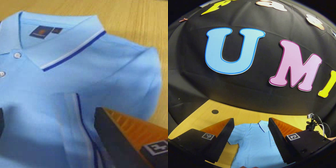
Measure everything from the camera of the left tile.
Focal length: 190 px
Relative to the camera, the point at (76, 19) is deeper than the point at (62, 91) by 7 centimetres.
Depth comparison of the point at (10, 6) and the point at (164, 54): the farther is the point at (10, 6).
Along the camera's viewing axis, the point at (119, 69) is 22 centimetres out.
